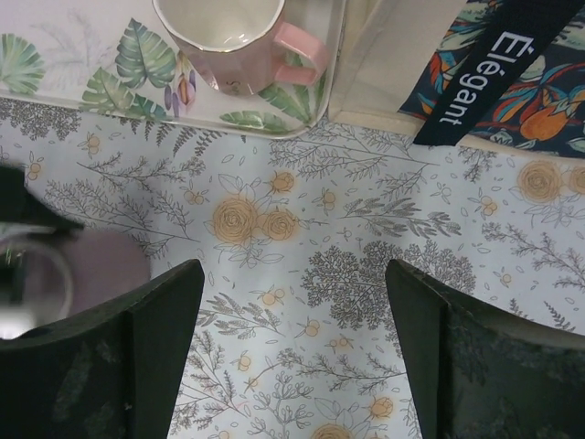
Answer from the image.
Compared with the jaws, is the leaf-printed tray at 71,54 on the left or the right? left
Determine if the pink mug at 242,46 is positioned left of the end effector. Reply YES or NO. YES
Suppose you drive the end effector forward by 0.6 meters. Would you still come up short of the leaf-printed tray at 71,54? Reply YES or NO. NO
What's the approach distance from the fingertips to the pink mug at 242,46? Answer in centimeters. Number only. 13.9
